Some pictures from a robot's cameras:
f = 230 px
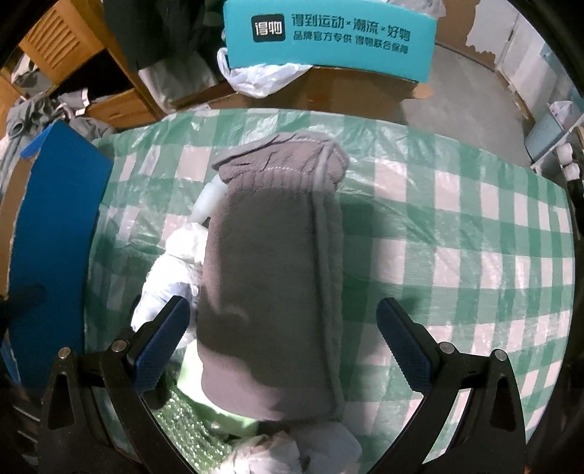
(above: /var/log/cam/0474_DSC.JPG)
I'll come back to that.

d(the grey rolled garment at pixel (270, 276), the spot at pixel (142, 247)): 128 mm
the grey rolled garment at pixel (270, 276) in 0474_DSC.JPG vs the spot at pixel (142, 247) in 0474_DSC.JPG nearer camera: the grey rolled garment at pixel (270, 276) in 0474_DSC.JPG
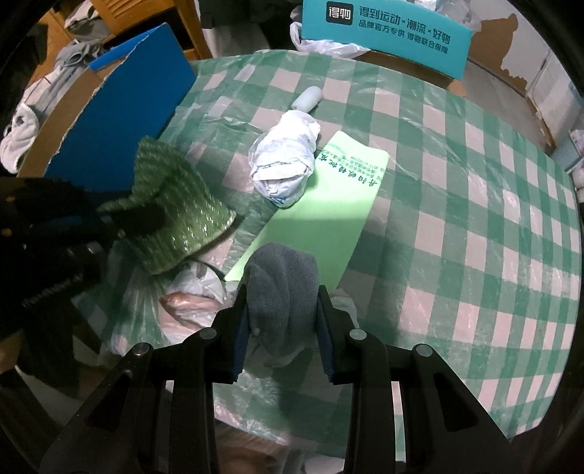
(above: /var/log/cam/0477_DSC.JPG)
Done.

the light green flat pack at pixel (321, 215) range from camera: 182 mm
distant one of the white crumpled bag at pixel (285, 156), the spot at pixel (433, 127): the spot at pixel (433, 127)
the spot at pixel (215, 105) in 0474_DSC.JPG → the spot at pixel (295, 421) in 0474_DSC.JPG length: 653 mm
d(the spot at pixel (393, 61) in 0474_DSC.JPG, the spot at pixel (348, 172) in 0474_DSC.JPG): 272 mm
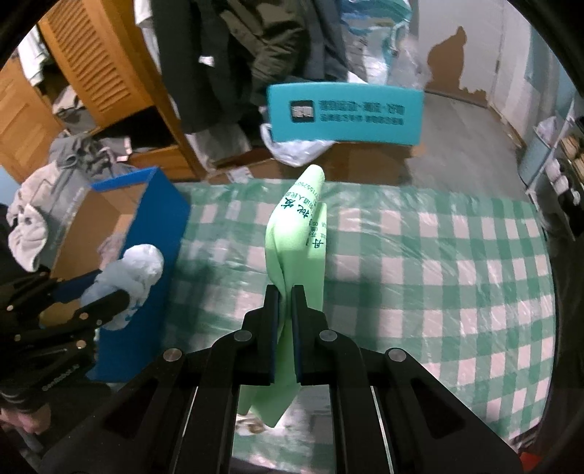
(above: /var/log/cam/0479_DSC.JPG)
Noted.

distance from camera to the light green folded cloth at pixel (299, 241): 127 mm
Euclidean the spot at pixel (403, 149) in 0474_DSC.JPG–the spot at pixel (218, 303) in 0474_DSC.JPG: 192 mm
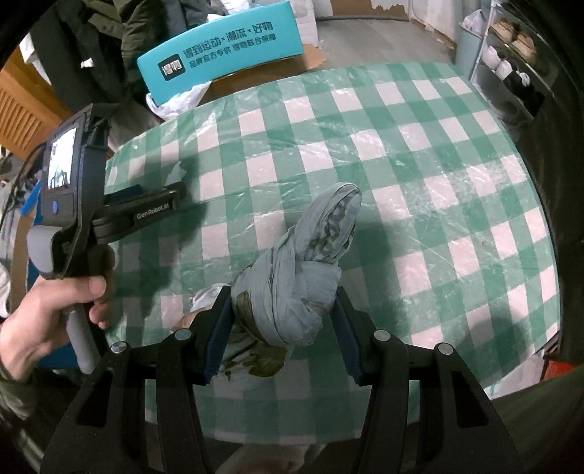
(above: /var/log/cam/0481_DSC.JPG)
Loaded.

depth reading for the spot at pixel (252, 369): 112 mm
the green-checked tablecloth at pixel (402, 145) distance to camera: 207 mm
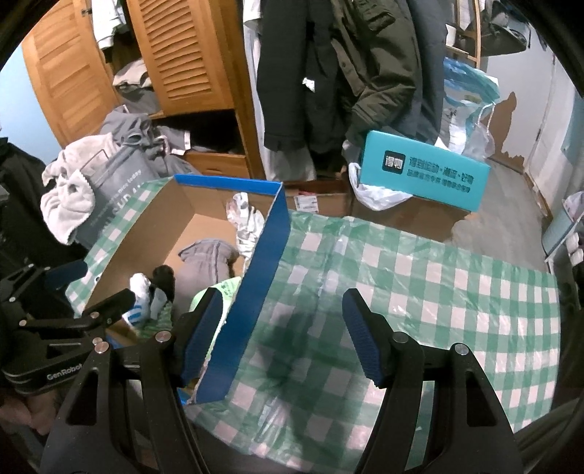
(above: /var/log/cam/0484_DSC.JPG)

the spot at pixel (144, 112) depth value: 862 mm
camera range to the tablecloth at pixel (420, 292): 305 mm
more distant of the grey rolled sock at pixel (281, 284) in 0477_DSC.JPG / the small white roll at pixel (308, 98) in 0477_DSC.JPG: the small white roll
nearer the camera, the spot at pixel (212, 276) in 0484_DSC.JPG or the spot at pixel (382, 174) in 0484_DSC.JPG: the spot at pixel (212, 276) in 0484_DSC.JPG
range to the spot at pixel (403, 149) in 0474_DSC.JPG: 169 mm
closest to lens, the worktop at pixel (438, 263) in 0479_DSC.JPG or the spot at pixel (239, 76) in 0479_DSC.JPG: the worktop at pixel (438, 263) in 0479_DSC.JPG
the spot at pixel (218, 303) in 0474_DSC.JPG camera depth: 128 mm
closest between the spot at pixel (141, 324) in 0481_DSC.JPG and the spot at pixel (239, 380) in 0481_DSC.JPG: the spot at pixel (239, 380) in 0481_DSC.JPG
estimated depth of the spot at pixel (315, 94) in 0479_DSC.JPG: 399 mm
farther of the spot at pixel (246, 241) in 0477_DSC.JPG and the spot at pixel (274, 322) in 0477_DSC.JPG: the spot at pixel (246, 241) in 0477_DSC.JPG
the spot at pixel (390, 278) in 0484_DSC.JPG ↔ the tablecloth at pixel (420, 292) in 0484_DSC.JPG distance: 59 mm
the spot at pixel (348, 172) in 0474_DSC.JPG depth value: 179 mm
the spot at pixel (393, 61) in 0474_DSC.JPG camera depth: 251 mm
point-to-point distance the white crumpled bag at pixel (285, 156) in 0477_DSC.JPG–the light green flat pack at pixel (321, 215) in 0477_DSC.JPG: 61 mm
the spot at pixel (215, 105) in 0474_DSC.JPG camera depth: 515 mm
